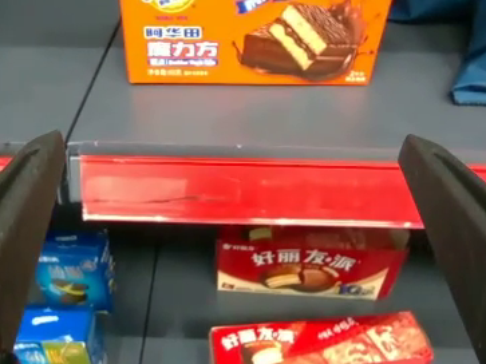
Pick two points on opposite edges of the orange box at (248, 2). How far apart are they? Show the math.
Physical size ≈ 18.2 cm
Endpoints: (121, 2), (390, 2)
Size in the image = 390 - 121 = 269 px
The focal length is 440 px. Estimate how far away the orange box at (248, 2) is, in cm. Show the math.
Depth = focal length · physical size / size in the image = 440 · 18.2 / 269 = 29.8 cm
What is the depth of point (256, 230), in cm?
61.4
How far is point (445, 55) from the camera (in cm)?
37.6
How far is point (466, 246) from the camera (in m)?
0.094
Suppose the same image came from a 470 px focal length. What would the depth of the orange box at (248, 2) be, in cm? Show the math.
Depth = focal length · physical size / size in the image = 470 · 18.2 / 269 = 31.8 cm
